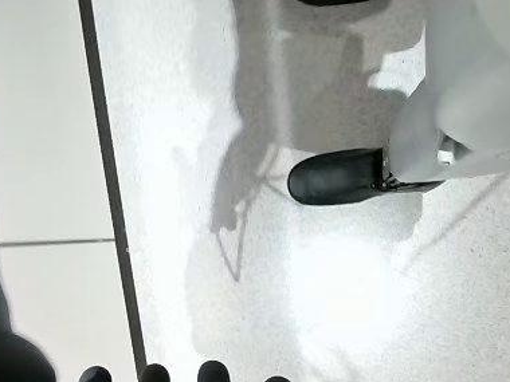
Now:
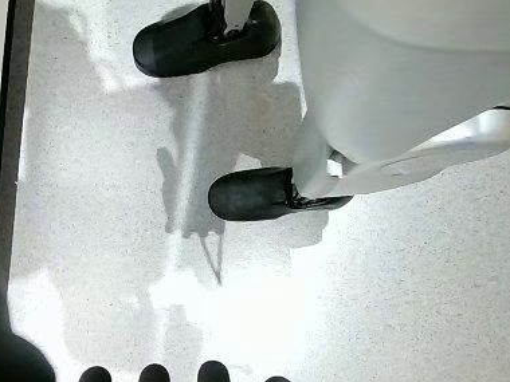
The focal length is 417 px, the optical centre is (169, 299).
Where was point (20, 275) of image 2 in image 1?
[149, 312]
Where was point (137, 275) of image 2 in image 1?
[263, 283]
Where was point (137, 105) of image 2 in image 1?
[219, 120]
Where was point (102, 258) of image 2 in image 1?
[224, 276]
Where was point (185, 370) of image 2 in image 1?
[342, 365]
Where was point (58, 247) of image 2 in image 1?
[179, 278]
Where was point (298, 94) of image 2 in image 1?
[382, 53]
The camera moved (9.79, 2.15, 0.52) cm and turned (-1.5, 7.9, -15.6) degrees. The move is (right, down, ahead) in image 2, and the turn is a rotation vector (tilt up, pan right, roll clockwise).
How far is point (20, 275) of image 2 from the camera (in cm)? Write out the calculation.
Same point in image 1: (149, 312)
Lens distortion: small
Corrected for the turn = (149, 312) rotated by (1.5, -7.9, 15.6) degrees = (90, 287)
Disparity in x = 90 - 20 = 70 px
Pixels from centre = 90 - 169 = -79 px
Depth = (focal length · move right - pixels from centre · move ahead) / disparity = (417 · 9.79 - (-79) · 0.52) / 70 = (4082.43 - (-41.08)) / 70 = 4123.51 / 70 = 58.9 cm
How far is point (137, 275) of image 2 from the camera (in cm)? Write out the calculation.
Same point in image 1: (263, 283)
Lens distortion: small
Corrected for the turn = (263, 283) rotated by (1.5, -7.9, 15.6) degrees = (207, 290)
Disparity in x = 207 - 137 = 70 px
Pixels from centre = 207 - 169 = 38 px
Depth = (focal length · move right - pixels from centre · move ahead) / disparity = (417 · 9.79 - 38 · 0.52) / 70 = (4082.43 - 19.76) / 70 = 4062.67 / 70 = 58.0 cm
